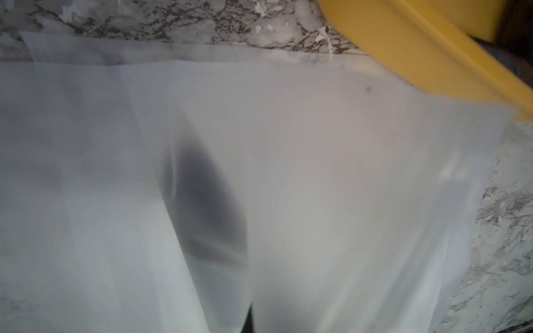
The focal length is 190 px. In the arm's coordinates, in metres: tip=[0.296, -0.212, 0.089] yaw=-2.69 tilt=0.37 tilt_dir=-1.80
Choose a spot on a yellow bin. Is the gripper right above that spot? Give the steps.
Yellow bin: pixel (417, 40)
Going straight down, the gripper lands at: (249, 213)
Offset right in the image ≈ 0.112 m
Offset up in the image ≈ 0.125 m
Image right, in the arm's axes = (cos(yaw), sin(yaw)) = (cos(-2.69), sin(-2.69)) = (-0.900, -0.436)
Image up, in the arm's axes = (-sin(yaw), cos(yaw)) = (0.436, -0.900)
Move = offset right · image right + offset up · image up = 0.112 · (-0.900, -0.436) + 0.125 · (0.436, -0.900) = (-0.046, -0.161) m
New position = tip + move = (0.296, -0.212) + (-0.046, -0.161) = (0.250, -0.373) m
Distance to move = √((-0.046)² + (-0.161)²) = 0.167 m
Lined up (within 0.02 m)? 0.167 ≥ 0.02, so no
